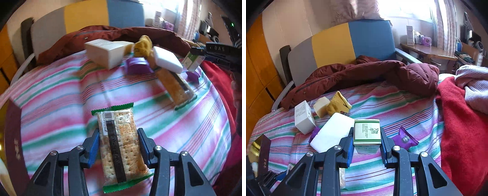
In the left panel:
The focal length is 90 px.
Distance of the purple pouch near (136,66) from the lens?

19.3 cm

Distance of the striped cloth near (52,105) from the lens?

15.5 cm

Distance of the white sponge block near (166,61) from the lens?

14.8 cm

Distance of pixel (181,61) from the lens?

28.8 cm

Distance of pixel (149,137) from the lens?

12.7 cm

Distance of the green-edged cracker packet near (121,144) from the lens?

9.7 cm

